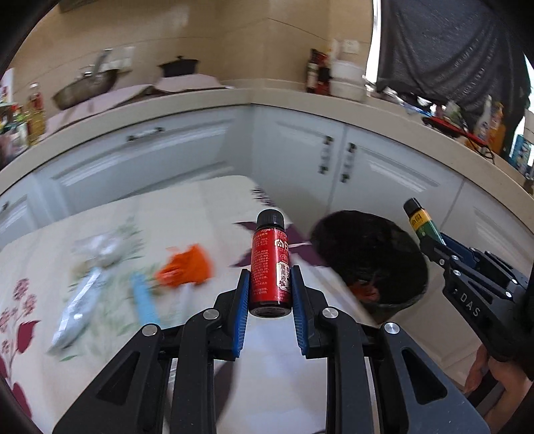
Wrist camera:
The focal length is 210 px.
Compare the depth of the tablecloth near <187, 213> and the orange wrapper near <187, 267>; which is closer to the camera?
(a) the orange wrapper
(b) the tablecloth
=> (a)
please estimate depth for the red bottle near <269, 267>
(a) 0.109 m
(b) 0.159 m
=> (a)
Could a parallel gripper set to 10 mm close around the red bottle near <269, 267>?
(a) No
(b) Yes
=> (a)
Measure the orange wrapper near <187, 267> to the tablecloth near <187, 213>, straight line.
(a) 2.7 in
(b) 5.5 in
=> (b)
